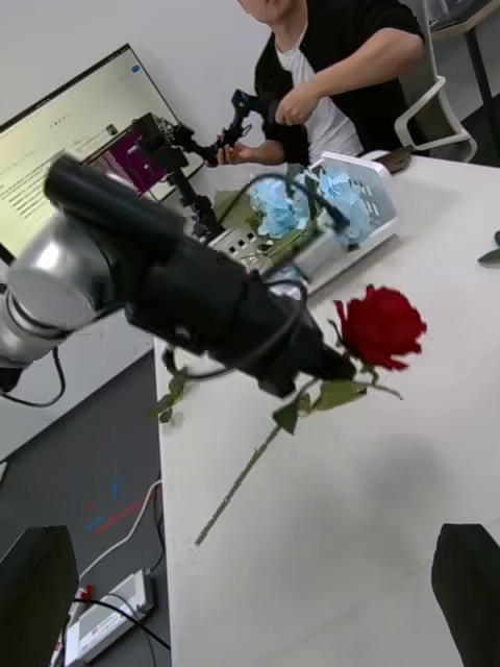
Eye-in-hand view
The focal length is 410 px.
As for the surface at [484, 238] and the surface at [99, 304], the farther away is the surface at [484, 238].
As for the surface at [411, 220] and the surface at [314, 604], the farther away is the surface at [411, 220].
As for the surface at [236, 584] and the surface at [139, 477], the farther away is the surface at [139, 477].
The surface at [268, 630] lies at roughly 37.9 cm from the camera.
The vector from the surface at [99, 304] to the surface at [484, 238] has a length of 54.2 cm.
The estimated distance from the surface at [314, 604] to the surface at [139, 477] is 170.5 cm.
